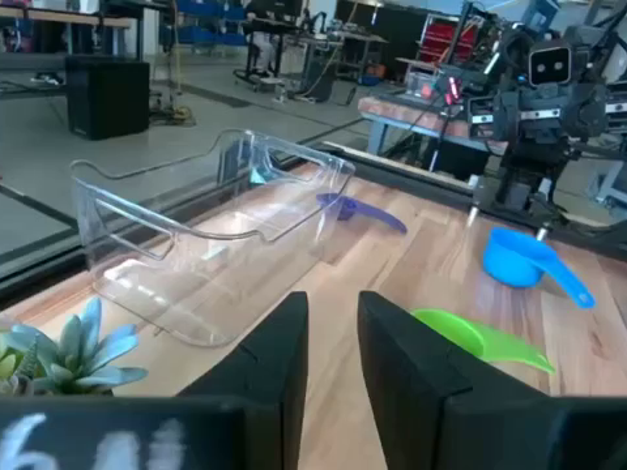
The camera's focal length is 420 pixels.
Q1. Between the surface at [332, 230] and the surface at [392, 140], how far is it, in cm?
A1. ~148.5 cm

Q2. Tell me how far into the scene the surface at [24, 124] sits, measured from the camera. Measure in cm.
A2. ~323.8 cm

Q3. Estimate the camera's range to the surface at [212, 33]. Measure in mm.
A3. ~4760 mm

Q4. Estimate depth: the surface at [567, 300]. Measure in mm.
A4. ~511 mm

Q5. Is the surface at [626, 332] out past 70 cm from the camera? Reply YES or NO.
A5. NO

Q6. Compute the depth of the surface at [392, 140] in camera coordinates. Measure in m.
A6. ~1.941 m

